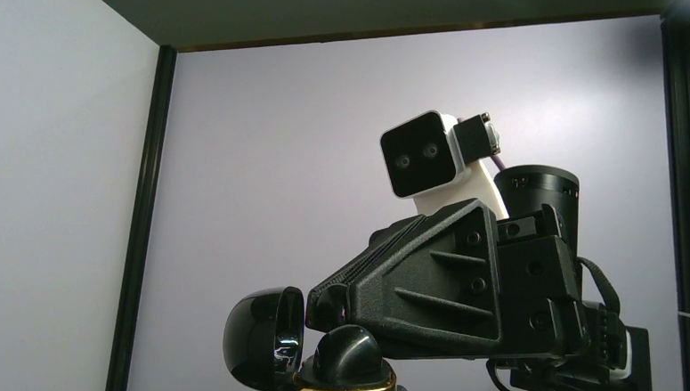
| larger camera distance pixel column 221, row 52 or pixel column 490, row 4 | Pixel column 490, row 4. |
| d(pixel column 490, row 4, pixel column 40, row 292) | 103.1 inches. |
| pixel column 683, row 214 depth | 23.8 inches. |
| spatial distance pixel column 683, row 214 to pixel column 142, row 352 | 40.3 inches. |
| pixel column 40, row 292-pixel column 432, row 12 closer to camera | Pixel column 40, row 292. |
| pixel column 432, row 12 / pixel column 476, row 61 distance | 78.8 inches. |
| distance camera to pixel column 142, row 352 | 31.7 inches. |
